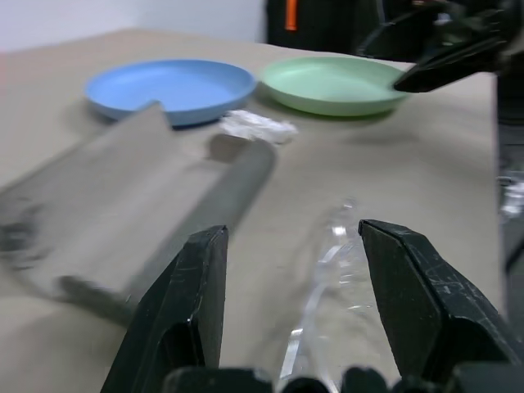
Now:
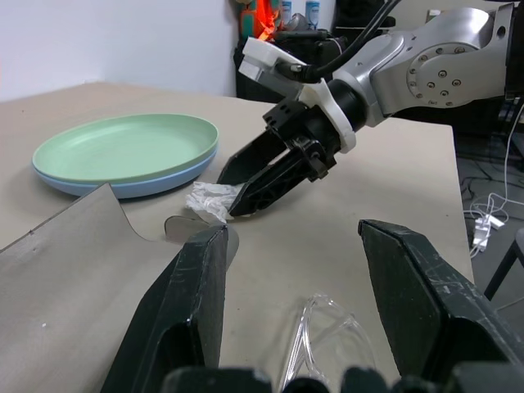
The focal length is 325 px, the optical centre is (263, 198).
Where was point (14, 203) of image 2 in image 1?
[70, 128]
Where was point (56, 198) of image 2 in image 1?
[106, 124]
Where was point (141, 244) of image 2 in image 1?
[184, 161]
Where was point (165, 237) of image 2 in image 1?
[205, 158]
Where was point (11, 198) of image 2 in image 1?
[67, 124]
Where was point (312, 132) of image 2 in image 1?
moved
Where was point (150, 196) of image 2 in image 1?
[189, 125]
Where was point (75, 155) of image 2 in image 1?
[120, 90]
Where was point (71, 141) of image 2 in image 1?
[115, 77]
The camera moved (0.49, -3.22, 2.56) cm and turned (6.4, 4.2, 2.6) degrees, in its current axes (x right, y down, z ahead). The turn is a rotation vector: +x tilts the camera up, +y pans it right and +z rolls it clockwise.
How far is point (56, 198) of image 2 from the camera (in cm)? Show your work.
Same point in image 1: (106, 124)
Lens distortion: small
Without the rotation = (106, 124) rotated by (-6.4, -4.2, -2.6) degrees = (76, 167)
Parallax in y = 167 − 198 = -31 px
Pixels from centre = 167 − 198 = -31 px
Depth = (focal length × move down − pixels from centre × move ahead) ÷ parallax = (325 × (-3.22) − (-31) × 2.56) ÷ (-31) = (-1046.5 − (-79.36)) ÷ (-31) = -967.14 ÷ (-31) = 31.2 cm
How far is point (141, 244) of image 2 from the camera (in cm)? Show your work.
Same point in image 1: (184, 161)
Lens distortion: small
Without the rotation = (184, 161) rotated by (-6.4, -4.2, -2.6) degrees = (158, 201)
Parallax in y = 201 − 244 = -43 px
Pixels from centre = 201 − 198 = 3 px
Depth = (focal length × move down − pixels from centre × move ahead) ÷ parallax = (325 × (-3.22) − 3 × 2.56) ÷ (-43) = (-1046.5 − 7.68) ÷ (-43) = -1054.18 ÷ (-43) = 24.5 cm
